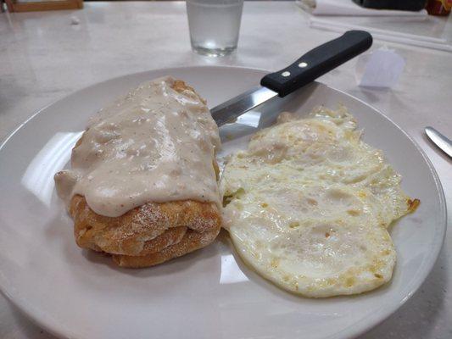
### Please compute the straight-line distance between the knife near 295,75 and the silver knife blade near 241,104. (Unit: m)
About 0.052 m, straight-line.

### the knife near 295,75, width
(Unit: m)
That'd be about 0.019 m.

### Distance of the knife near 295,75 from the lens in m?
Roughly 0.457 m.

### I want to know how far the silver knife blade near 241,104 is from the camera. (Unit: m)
0.444 m from the camera.

